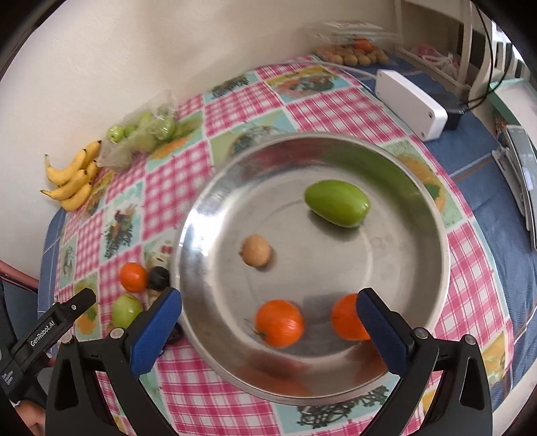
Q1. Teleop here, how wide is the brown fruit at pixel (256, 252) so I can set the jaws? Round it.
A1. 3 cm

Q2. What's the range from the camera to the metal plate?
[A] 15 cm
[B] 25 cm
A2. A

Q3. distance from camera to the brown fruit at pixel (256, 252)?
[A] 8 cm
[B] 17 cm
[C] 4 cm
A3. B

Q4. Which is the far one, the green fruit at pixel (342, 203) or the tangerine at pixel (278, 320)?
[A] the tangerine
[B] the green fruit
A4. B

